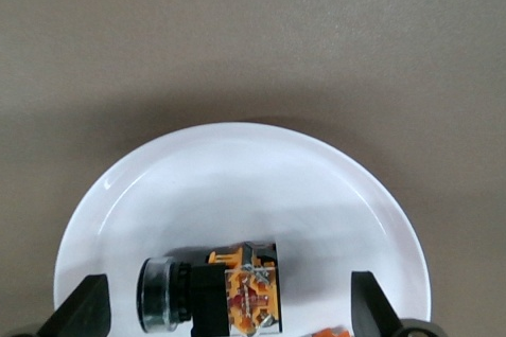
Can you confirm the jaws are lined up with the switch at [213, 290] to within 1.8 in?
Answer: yep
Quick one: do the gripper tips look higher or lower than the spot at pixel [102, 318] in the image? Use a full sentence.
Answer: The gripper tips are higher in the image.
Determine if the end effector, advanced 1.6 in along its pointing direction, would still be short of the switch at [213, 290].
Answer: nope
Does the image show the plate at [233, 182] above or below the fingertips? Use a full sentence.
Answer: The plate at [233, 182] appears above the fingertips in the image.
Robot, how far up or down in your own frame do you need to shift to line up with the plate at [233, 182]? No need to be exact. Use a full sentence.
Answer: In tool coordinates, the vertical delta from the gripper's pointing axis to the plate at [233, 182] is 1 in up.
